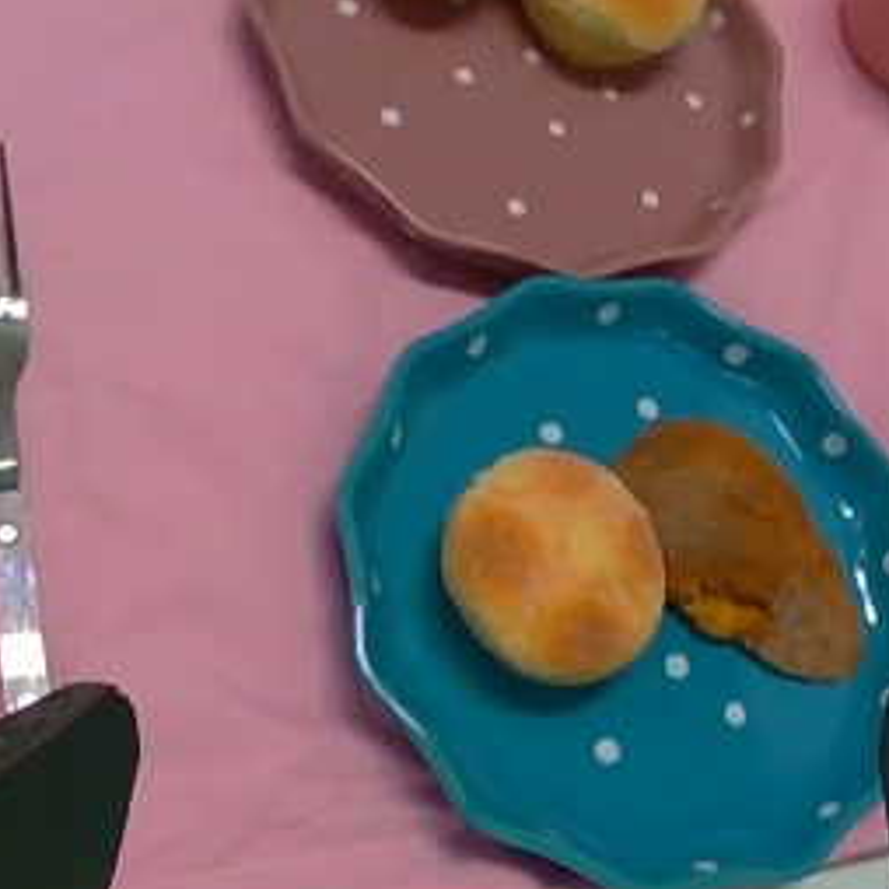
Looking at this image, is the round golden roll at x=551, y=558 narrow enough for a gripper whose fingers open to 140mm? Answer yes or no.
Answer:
yes
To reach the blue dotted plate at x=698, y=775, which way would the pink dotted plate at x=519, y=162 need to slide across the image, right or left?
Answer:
right
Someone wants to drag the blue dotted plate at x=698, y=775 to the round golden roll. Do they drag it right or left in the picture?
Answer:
left
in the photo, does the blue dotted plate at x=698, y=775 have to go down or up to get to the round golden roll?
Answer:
up
